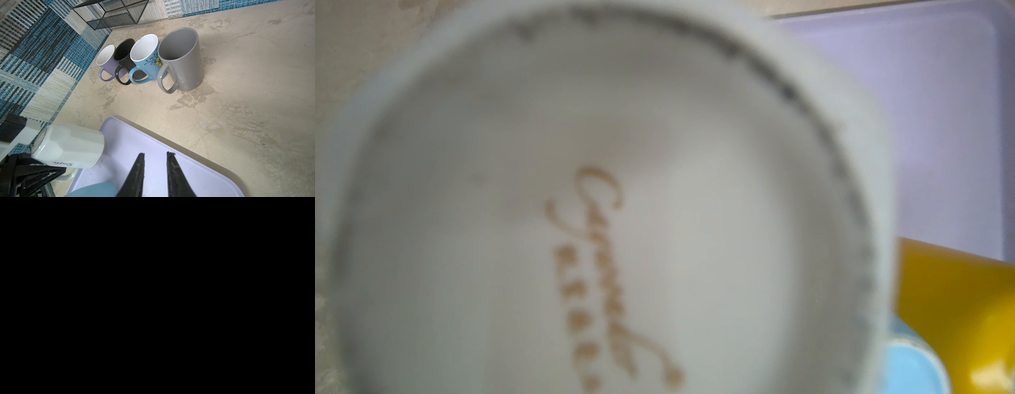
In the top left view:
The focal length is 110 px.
Figure out whether the white mug at (68, 146) lies left or right of the hand. Answer in a sentence.
Compared with the jaws, the white mug at (68, 146) is off to the left.

How much more forward travel do the fingers need to be level with the white mug at (68, 146)? Roughly is fine. Answer in a sentence.
The white mug at (68, 146) lies ahead of the gripper tips, along the gripper axis, by 96 mm.

